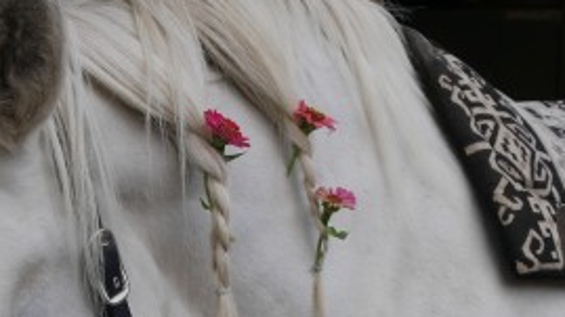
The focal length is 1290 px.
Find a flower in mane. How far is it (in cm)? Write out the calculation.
Pixel: (326, 215)
Endpoints: (316, 271), (339, 187)
Size in the image = √((339 − 316)² + (271 − 187)²) = 87 px
Physical size ≈ 7.6 cm
Distance = focal length × physical size ÷ size in the image = 1290 × 7.6 ÷ 87 = 112.7 cm
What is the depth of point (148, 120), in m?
1.076
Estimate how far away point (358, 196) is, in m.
1.197
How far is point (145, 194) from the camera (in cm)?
110.4
